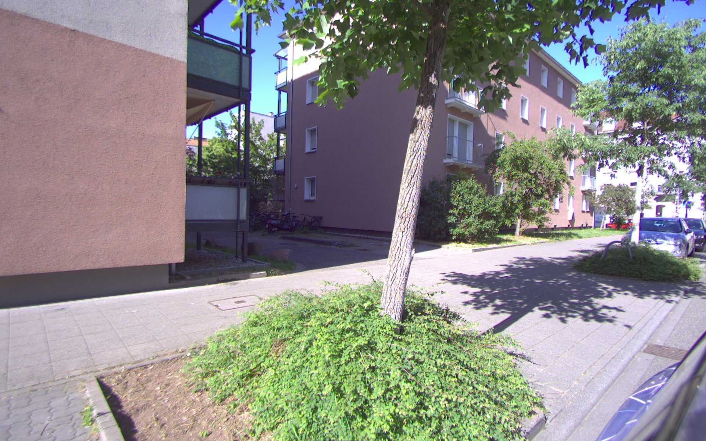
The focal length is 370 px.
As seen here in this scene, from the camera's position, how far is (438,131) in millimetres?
2869

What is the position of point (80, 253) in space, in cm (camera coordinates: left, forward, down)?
(383, 522, 51)

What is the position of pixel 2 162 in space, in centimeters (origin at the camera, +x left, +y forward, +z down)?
(442, 466, -66)

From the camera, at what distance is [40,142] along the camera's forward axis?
16.1 feet

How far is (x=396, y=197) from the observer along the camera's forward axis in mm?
16640

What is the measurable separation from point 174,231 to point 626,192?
33.9 metres

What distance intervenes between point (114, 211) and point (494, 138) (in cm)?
1976

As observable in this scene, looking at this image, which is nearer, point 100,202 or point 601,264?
point 100,202

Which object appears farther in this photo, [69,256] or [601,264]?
[601,264]

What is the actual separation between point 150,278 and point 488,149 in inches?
741

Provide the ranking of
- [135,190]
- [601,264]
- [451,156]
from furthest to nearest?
1. [451,156]
2. [601,264]
3. [135,190]

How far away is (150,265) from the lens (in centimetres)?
600

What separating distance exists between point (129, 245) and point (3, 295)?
1.54 meters

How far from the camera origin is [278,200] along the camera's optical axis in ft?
77.9

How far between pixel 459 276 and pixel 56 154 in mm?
7642

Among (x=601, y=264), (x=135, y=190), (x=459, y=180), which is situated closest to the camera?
(x=135, y=190)

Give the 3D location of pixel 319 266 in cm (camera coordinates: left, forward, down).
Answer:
(69, 888, 118)

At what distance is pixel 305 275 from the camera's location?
25.4 ft

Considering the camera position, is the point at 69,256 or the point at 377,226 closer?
the point at 69,256

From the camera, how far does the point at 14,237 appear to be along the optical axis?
475cm

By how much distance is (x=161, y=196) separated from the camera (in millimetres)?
5923

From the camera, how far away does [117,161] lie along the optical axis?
5.51 meters

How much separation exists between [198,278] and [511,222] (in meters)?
16.7
